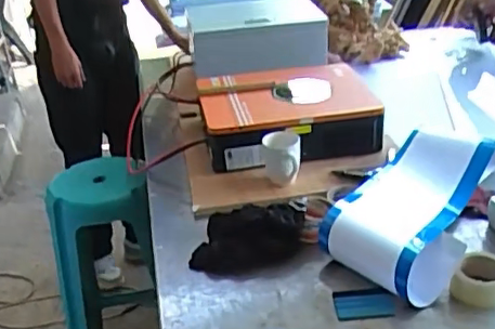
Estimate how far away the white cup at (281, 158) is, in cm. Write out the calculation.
Edges: (281, 130), (281, 186)
Actual span ≈ 12.5 cm
Span in pixels = 186 - 130 = 56 px
Focal length ≈ 620 px
Depth = focal length × actual span / span in pixels = 620 × 12.5 / 56 = 138.4 cm
